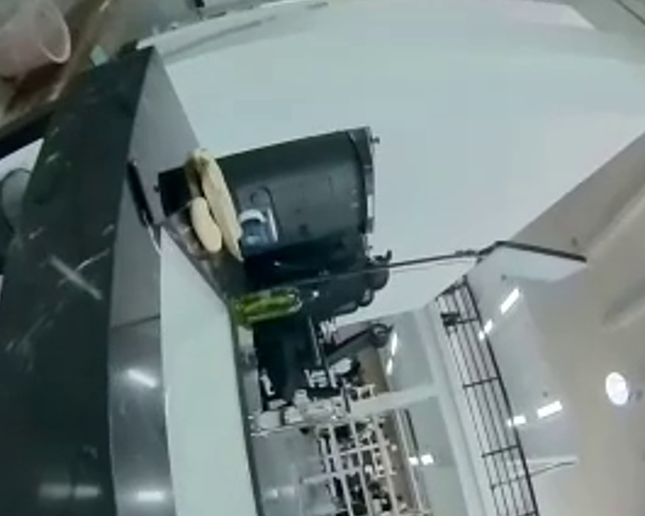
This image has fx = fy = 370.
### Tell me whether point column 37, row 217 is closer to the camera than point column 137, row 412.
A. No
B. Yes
A. No

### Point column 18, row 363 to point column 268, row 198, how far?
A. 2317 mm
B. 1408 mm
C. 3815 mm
B. 1408 mm

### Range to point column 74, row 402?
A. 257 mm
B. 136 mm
A. 257 mm

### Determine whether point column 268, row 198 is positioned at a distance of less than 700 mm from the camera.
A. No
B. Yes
A. No

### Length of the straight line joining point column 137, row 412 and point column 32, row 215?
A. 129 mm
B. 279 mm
B. 279 mm

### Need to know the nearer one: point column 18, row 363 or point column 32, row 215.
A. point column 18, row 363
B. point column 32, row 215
A. point column 18, row 363

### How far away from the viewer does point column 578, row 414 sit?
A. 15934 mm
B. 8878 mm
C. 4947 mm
C. 4947 mm

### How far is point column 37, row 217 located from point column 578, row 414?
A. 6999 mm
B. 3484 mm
A. 6999 mm

